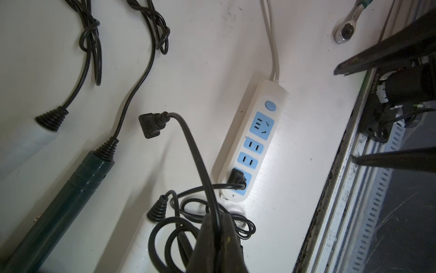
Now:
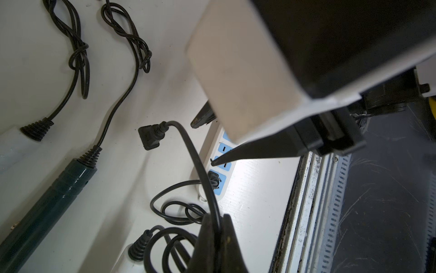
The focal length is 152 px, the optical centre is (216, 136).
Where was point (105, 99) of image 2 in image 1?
[120, 85]
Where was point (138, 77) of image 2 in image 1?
[155, 60]
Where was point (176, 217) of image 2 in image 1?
[195, 214]
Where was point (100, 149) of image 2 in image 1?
[117, 141]
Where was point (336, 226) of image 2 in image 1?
[371, 233]
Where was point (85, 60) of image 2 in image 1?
[97, 40]
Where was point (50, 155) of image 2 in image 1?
[67, 147]
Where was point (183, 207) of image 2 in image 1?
[203, 205]
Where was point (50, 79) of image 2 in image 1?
[61, 63]
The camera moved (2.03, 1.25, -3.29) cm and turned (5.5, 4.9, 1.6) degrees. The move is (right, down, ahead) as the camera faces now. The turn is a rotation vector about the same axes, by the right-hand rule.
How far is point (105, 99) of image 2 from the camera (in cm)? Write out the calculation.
In image 1: (120, 85)
Lens distortion: small
With the camera's turn undone = (120, 85) rotated by (-5.5, -4.9, -1.6) degrees = (102, 101)
Shift in x = 102 − 105 = -3 px, too small to triangulate
Depth ≈ 25.1 cm
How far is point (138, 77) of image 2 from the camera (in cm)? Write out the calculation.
In image 1: (155, 60)
Lens distortion: small, but non-square pixels can throw off triangulation
Depth ≈ 26.9 cm
